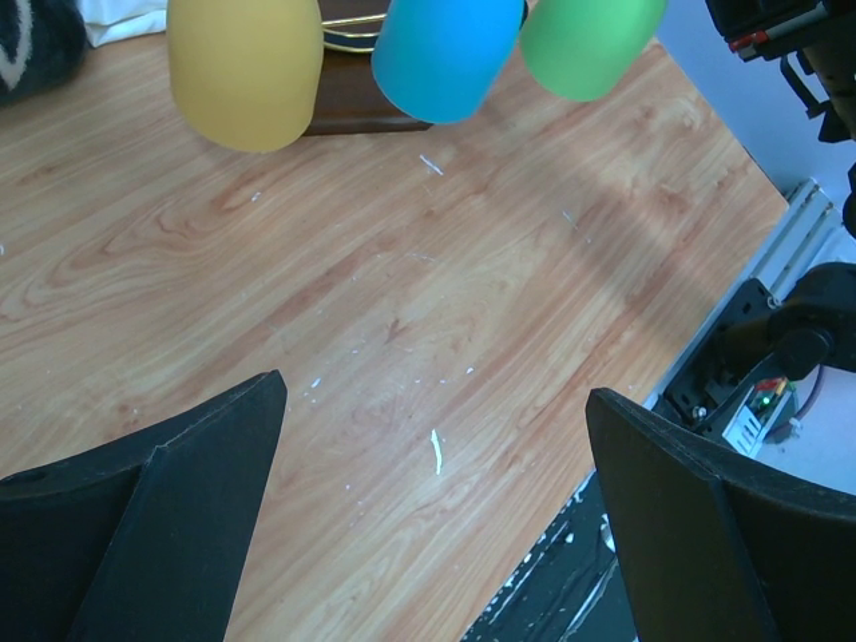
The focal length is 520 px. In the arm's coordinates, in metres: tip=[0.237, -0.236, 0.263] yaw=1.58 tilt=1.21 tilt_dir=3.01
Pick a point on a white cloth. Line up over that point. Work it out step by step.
White cloth: pixel (111, 20)
Going straight down, the gripper lands at: (319, 449)
Gap right in the picture ≈ -0.182 m
Gap up in the picture ≈ 0.297 m
Picture right, in the arm's axes = (cos(yaw), sin(yaw)) = (cos(1.58), sin(1.58)) = (-0.009, 1.000)
Picture up, in the arm's axes = (-sin(yaw), cos(yaw)) = (-1.000, -0.009)
Move = gap right · picture right + gap up · picture up = -0.182 · (-0.009, 1.000) + 0.297 · (-1.000, -0.009) = (-0.295, -0.185) m
New position = tip + move = (0.237, -0.236) + (-0.295, -0.185) = (-0.058, -0.421) m
Length of the move = √((-0.295)² + (-0.185)²) = 0.348 m
Lined up to begin with (within 0.02 m)? 0.348 ≥ 0.02, so no
